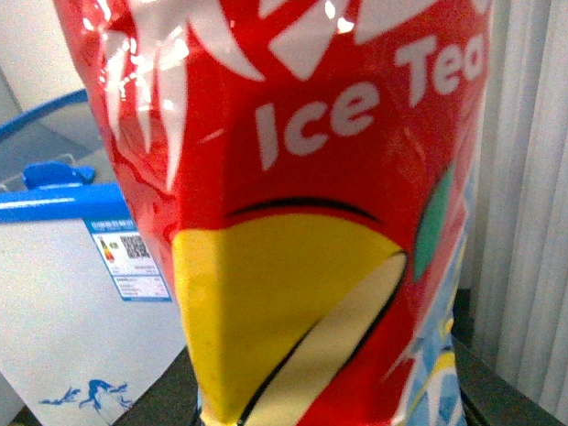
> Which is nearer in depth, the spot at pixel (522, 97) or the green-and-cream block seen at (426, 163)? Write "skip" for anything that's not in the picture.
skip
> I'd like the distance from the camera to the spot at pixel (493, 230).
64.8cm
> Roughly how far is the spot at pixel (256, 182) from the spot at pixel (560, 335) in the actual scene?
65.3cm
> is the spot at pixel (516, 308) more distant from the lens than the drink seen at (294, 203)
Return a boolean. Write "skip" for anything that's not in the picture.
true
